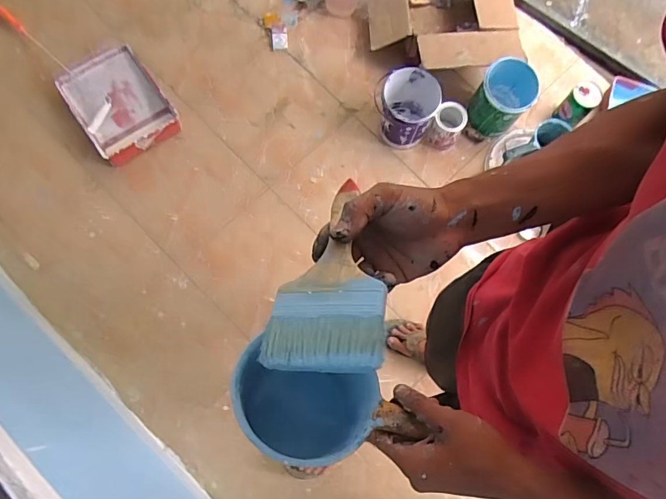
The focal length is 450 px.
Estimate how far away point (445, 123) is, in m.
1.419
